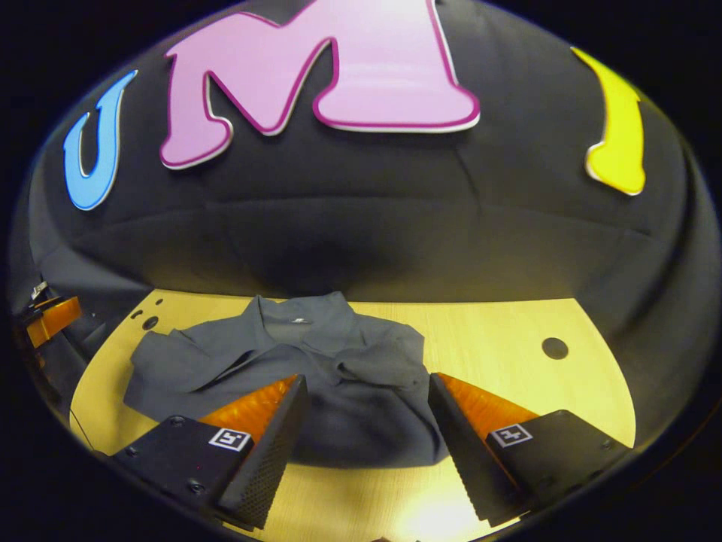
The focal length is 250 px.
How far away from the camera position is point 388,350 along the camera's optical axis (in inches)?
12.27

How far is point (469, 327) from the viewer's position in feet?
1.158

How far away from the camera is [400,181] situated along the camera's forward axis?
0.780 ft

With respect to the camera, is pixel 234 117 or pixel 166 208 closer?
pixel 234 117

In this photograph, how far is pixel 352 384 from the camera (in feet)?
0.889

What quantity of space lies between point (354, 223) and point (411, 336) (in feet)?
0.635

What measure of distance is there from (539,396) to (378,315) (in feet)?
0.988

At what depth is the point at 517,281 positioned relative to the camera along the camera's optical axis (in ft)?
1.133

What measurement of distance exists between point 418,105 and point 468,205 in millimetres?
142

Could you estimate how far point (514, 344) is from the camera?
30.5 centimetres

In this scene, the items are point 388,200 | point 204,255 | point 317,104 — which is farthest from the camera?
point 204,255

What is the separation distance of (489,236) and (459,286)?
11.8 centimetres

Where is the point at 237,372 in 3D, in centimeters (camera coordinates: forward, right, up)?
(29.4, -18.4, -16.9)

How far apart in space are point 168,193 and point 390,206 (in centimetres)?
31.9

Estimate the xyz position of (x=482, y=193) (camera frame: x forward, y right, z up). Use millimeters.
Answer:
(237, 138, 100)

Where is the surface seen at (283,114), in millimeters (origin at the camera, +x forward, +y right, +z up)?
(176, -74, 170)

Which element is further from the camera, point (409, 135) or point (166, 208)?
point (166, 208)

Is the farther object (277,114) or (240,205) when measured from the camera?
(240,205)

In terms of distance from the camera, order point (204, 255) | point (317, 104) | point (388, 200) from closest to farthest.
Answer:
point (317, 104)
point (388, 200)
point (204, 255)

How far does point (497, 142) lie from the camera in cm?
18.6

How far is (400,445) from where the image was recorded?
184mm

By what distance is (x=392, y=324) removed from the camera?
0.352 meters

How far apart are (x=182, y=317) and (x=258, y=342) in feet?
0.869
